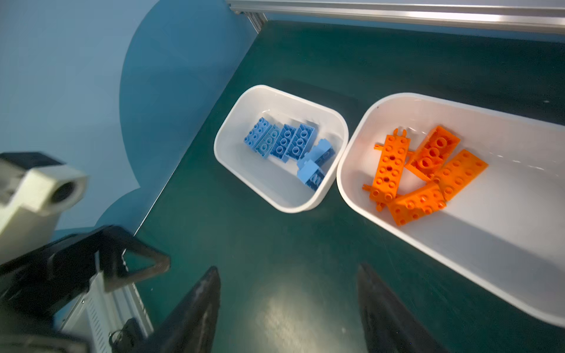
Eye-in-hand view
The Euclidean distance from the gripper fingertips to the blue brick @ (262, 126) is 34.5 cm.
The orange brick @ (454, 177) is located 27.6 cm from the end effector's fingertips.
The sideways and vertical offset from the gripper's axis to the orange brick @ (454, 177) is 22.0 cm to the right and 3.4 cm down.
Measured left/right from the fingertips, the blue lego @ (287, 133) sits 0.9 cm to the right.
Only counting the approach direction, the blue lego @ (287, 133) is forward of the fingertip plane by 30.6 cm.
